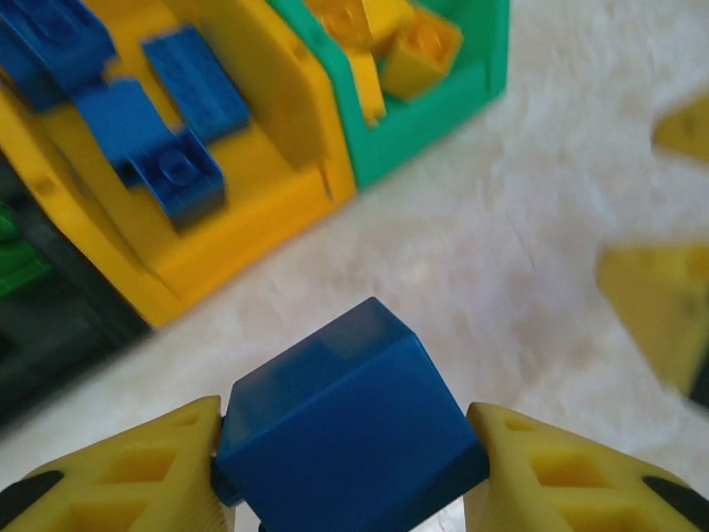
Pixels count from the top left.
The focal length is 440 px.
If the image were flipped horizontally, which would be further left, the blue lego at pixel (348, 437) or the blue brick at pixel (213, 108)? the blue lego
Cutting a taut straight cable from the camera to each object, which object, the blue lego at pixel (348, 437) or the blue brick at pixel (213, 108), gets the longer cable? the blue brick
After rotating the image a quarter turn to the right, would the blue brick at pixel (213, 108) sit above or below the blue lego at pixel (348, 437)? above
